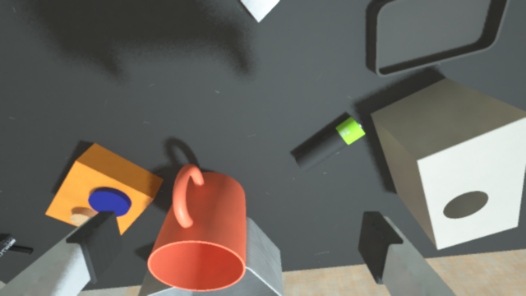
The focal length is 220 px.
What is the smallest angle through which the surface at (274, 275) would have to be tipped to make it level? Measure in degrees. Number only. 90
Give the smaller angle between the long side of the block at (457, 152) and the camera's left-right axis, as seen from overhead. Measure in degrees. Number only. 60
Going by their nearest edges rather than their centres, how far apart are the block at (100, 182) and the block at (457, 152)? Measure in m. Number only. 0.24
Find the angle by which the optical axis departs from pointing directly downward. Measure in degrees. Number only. 34
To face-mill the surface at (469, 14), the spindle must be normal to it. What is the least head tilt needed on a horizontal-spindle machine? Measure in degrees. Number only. 90
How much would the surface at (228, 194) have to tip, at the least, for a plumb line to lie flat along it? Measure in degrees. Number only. 3
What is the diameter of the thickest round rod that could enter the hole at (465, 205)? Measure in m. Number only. 0.03
